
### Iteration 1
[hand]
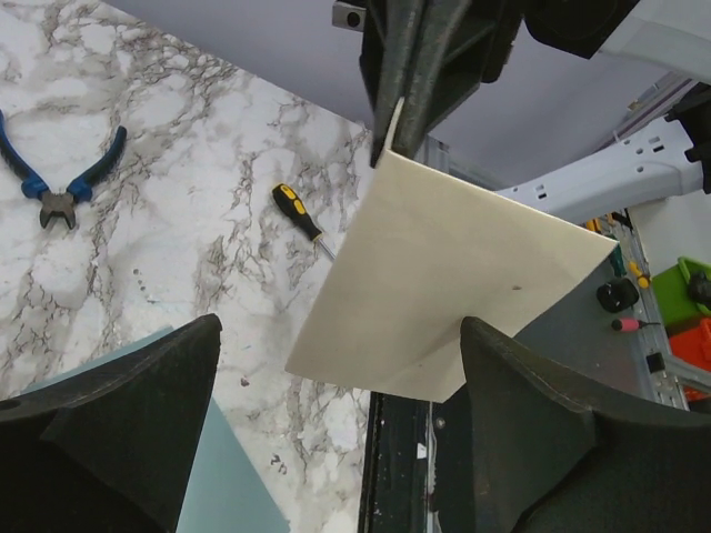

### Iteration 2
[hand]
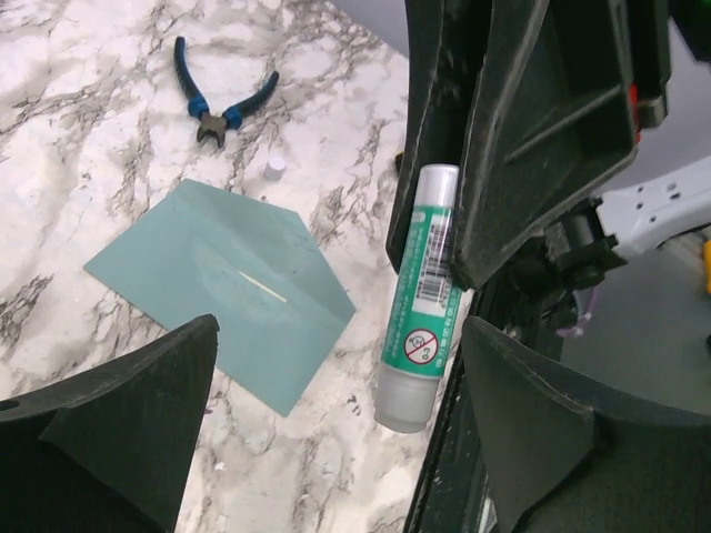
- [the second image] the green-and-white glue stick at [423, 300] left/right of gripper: right
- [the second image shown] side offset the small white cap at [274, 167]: 86 millimeters to the left
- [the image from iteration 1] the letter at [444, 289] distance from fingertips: 38 millimeters
